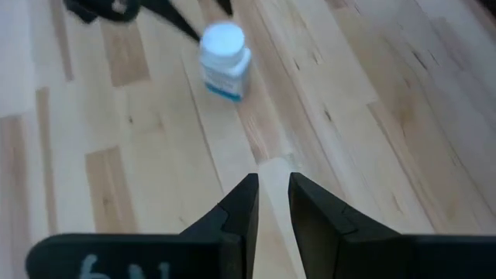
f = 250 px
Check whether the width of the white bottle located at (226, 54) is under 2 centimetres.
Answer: no
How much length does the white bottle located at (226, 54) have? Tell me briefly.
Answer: My estimate is 8.1 centimetres.
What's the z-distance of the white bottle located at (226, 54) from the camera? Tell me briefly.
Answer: About 23.2 centimetres.
